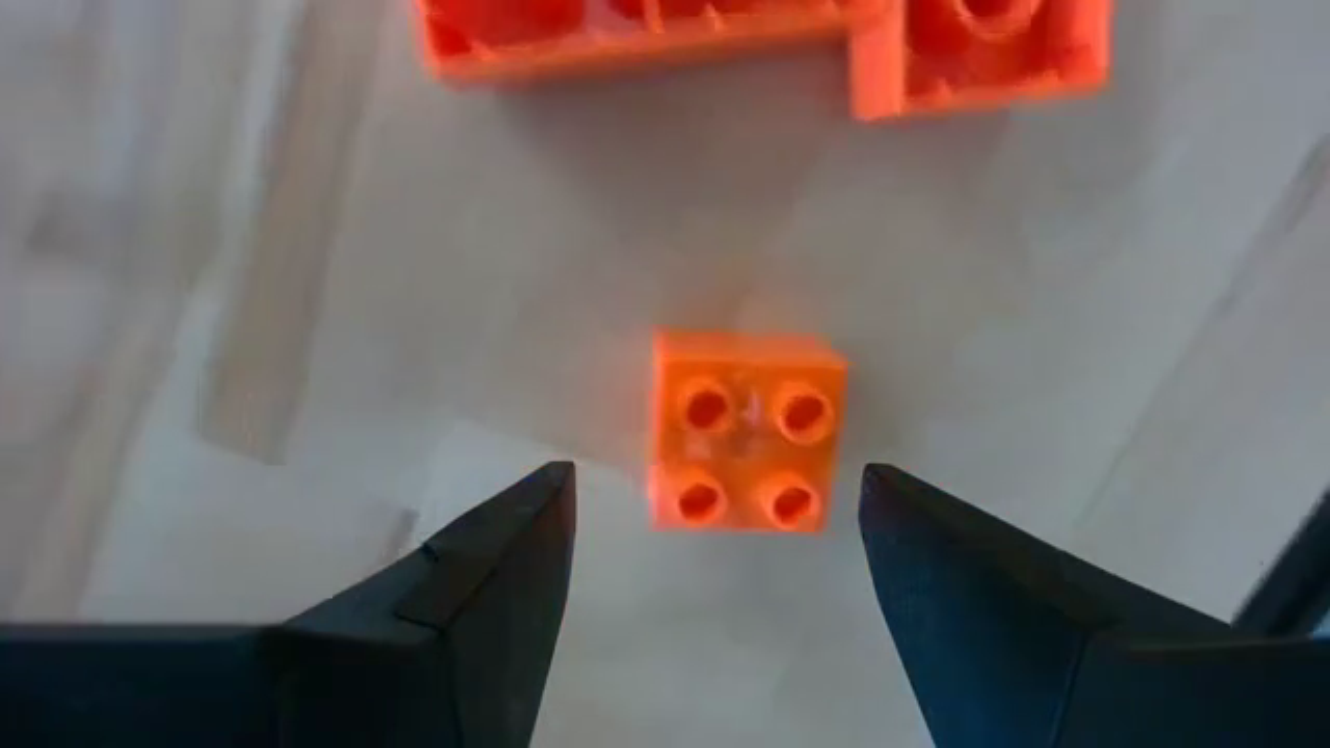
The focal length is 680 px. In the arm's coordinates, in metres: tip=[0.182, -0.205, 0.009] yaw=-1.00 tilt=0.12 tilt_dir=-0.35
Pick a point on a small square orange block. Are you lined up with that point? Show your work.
Small square orange block: at (749, 435)
Where the gripper would land: (719, 467)
Gap right in the image ≈ 0.005 m
Gap up in the image ≈ 0.005 m
Image right, in the arm's axes = (cos(yaw), sin(yaw)) = (cos(-1.00), sin(-1.00)) = (0.540, -0.841)
Image up, in the arm's axes = (-sin(yaw), cos(yaw)) = (0.841, 0.540)
Move = gap right × image right + gap up × image up = 0.005 × (0.540, -0.841) + 0.005 × (0.841, 0.540) = (0.007, -0.002) m
New position = tip + move = (0.182, -0.205) + (0.007, -0.002) = (0.189, -0.207) m
Length of the move = √(0.007² + (-0.002)²) = 0.007 m
Lined up (within 0.02 m)? 0.007 < 0.02, so yes
